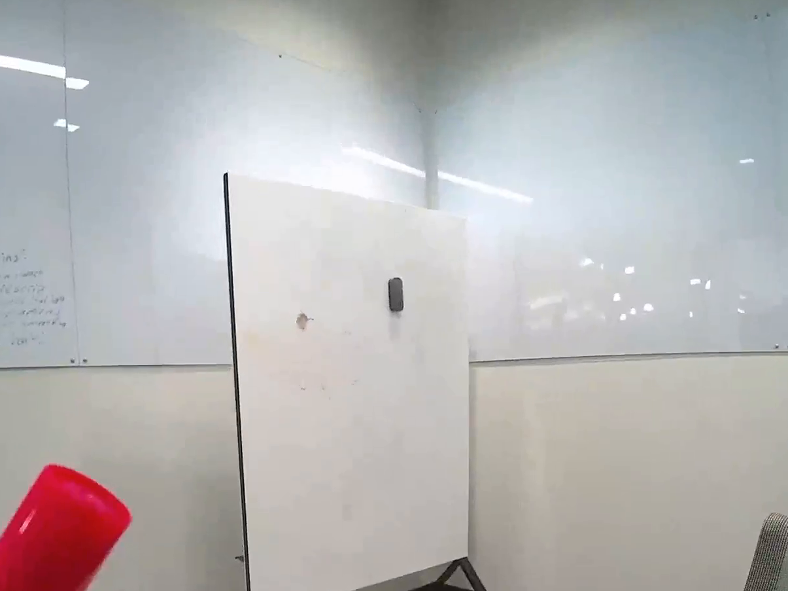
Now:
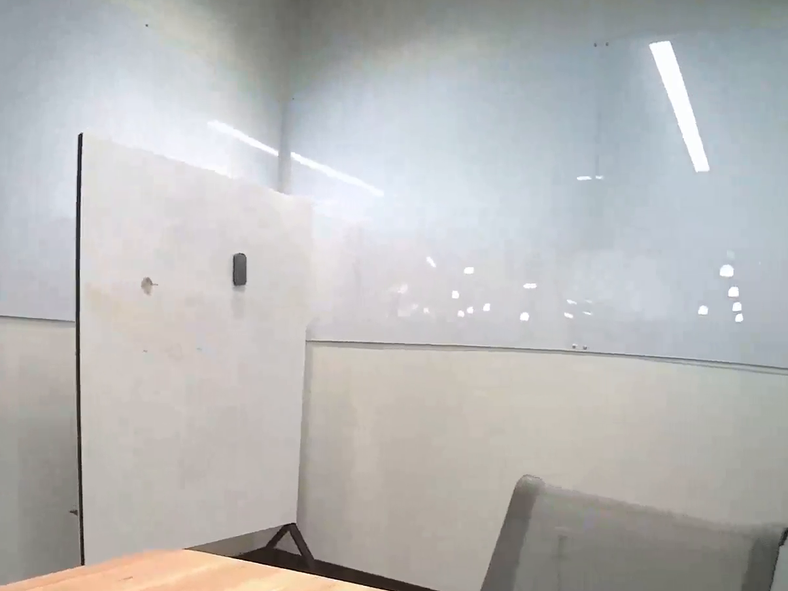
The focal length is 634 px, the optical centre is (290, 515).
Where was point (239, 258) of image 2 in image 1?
[394, 283]
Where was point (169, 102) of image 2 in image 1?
[308, 133]
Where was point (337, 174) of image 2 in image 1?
[485, 187]
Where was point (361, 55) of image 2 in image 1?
[502, 59]
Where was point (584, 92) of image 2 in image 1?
[750, 70]
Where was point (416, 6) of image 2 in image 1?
[554, 0]
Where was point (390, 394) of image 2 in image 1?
[564, 413]
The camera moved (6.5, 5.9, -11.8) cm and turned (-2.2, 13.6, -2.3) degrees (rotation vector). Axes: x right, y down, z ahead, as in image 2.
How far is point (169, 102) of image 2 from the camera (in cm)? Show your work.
Same point in image 1: (308, 133)
Lens distortion: too large to triangulate
Depth by eye ≈ 245.7 cm
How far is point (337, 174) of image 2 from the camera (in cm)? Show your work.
Same point in image 1: (485, 187)
Lens distortion: too large to triangulate
Depth by eye ≈ 289.2 cm
